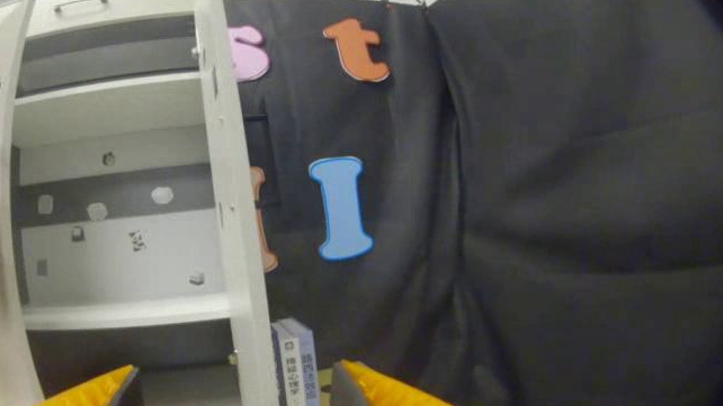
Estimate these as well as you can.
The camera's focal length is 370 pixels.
the white shoe cabinet seen at <117, 143> depth from viewpoint (cm): 71.6
further back: the surface at <73, 318> or the surface at <380, 46>: surface at <380, 46>
distance from camera to the surface at <524, 201> (cm): 97.9
which farther the surface at <32, 145> or the surface at <523, 244>: surface at <523, 244>
the surface at <318, 323> z-depth (cm): 98.9
